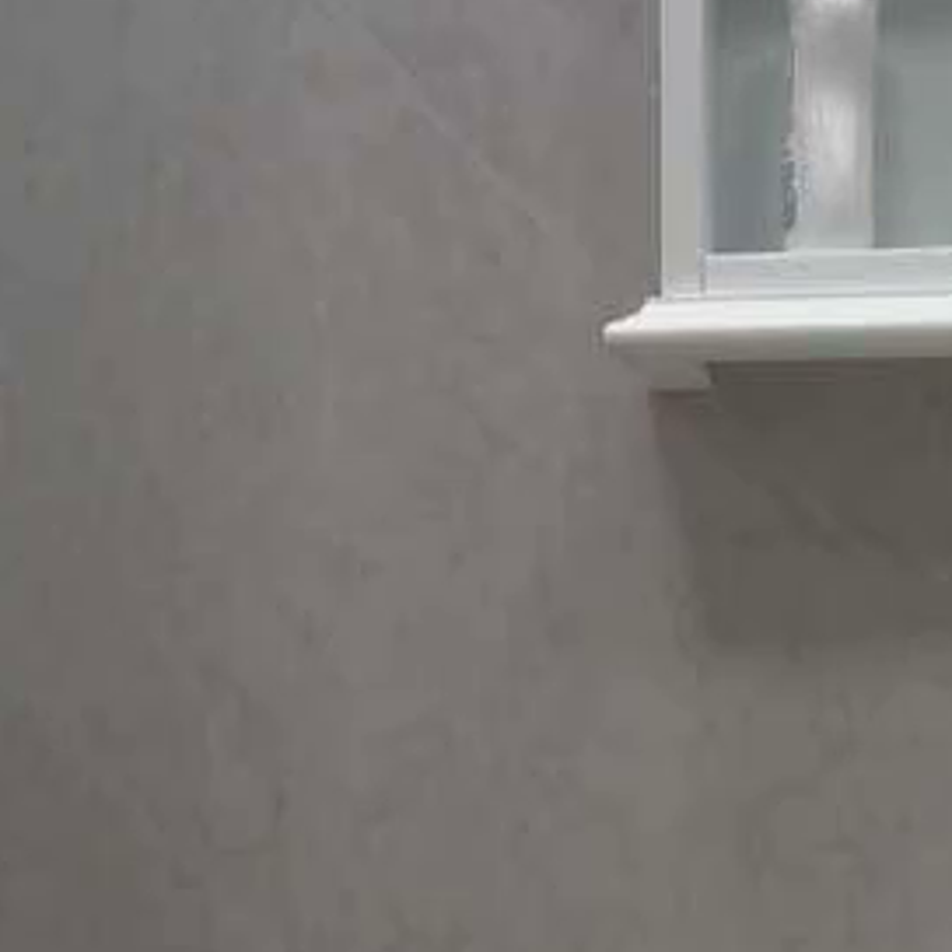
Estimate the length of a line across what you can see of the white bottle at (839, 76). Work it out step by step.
Physical size ≈ 3.5 cm
Endpoints: (791, 76), (875, 77)
Size in the image = √((875 - 791)² + (77 - 76)²) = 84 px
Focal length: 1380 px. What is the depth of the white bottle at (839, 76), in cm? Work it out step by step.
Depth = focal length · physical size / size in the image = 1380 · 3.5 / 84 = 57.5 cm
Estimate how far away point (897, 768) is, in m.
0.66
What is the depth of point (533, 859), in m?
0.69
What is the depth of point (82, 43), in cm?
67.9
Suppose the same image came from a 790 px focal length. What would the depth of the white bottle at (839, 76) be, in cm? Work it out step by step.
Depth = focal length · physical size / size in the image = 790 · 3.5 / 84 = 32.9 cm
